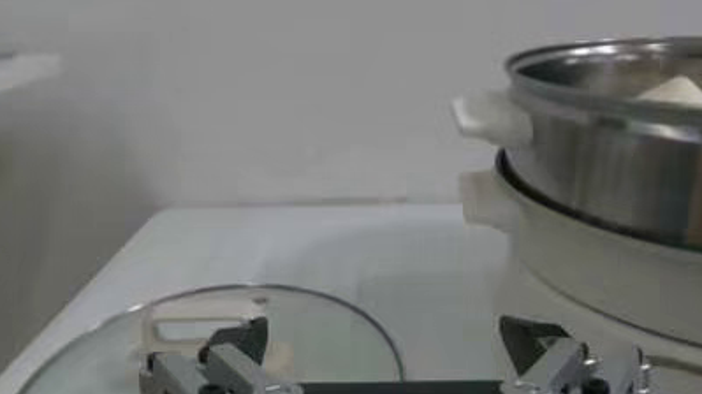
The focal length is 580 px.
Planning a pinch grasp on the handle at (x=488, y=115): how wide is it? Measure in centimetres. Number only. 4.8
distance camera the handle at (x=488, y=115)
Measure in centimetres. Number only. 37.1
